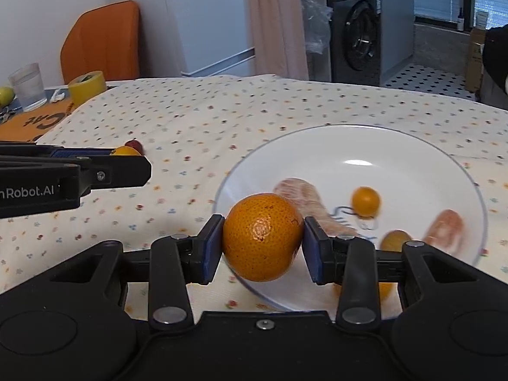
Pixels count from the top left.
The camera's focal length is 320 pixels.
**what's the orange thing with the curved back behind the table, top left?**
an orange chair

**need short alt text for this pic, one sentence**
A black robot gripper holds an orange fruit by a white plate of food on a spotted tablecloth.

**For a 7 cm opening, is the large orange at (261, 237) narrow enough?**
yes

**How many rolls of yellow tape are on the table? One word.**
One

